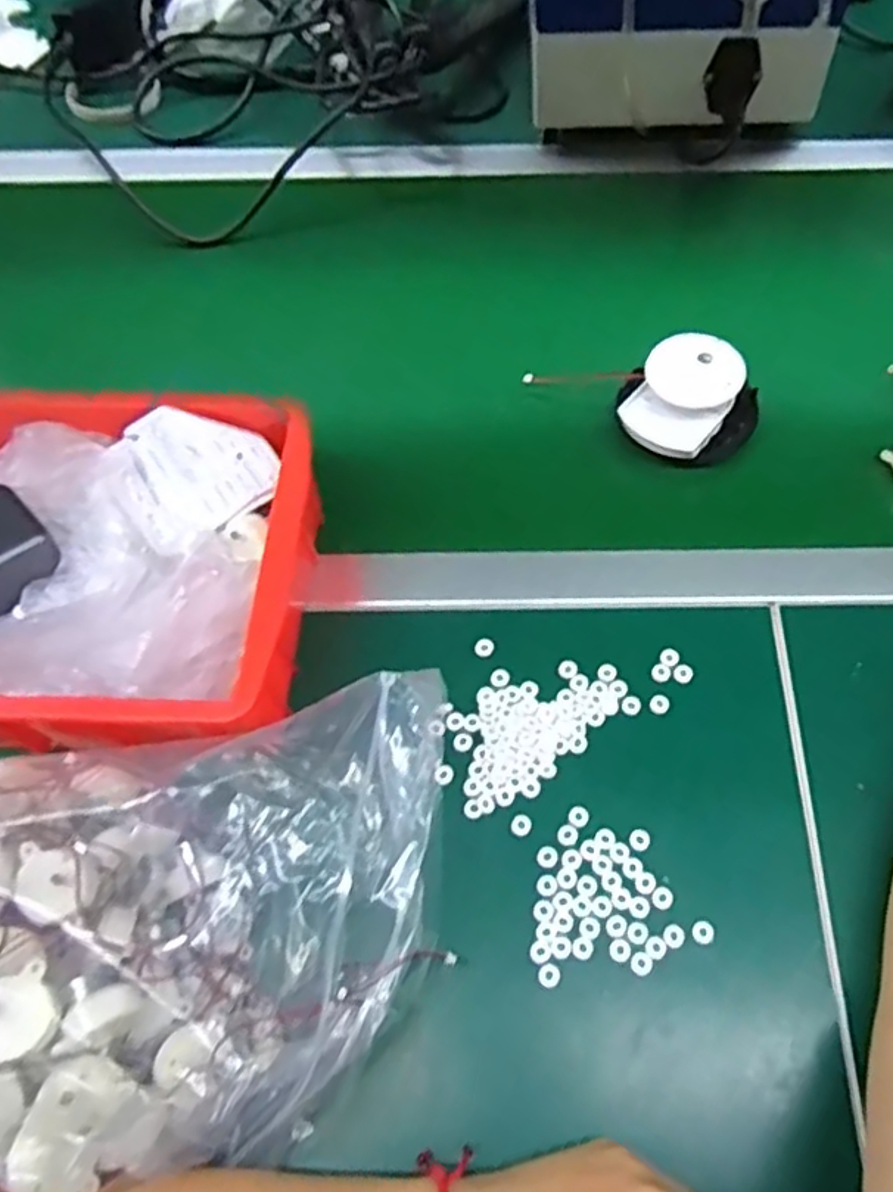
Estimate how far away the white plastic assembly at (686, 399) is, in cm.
56.2
